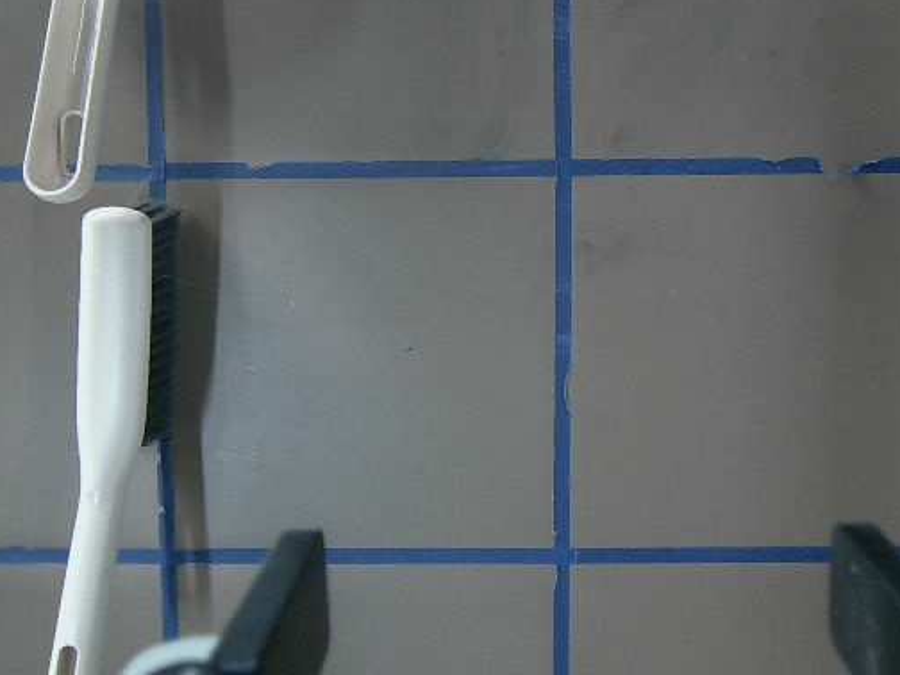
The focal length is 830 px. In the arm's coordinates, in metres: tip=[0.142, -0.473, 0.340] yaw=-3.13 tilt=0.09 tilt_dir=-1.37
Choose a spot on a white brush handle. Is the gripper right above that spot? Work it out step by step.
White brush handle: pixel (113, 331)
Going straight down, the gripper lands at: (545, 338)
Error right in the picture ~ -0.236 m
Error up in the picture ~ 0.015 m
Picture right, in the arm's axes = (cos(yaw), sin(yaw)) = (cos(-3.13), sin(-3.13)) = (-1.000, -0.012)
Picture up, in the arm's axes = (-sin(yaw), cos(yaw)) = (0.012, -1.000)
Move = error right * picture right + error up * picture up = -0.236 * (-1.000, -0.012) + 0.015 * (0.012, -1.000) = (0.236, -0.012) m
Target = tip + move = (0.142, -0.473) + (0.236, -0.012) = (0.378, -0.485) m
Distance to move = sqrt(0.236**2 + (-0.012)**2) = 0.236 m
Lined up (within 0.02 m)? 0.236 >= 0.02, so no
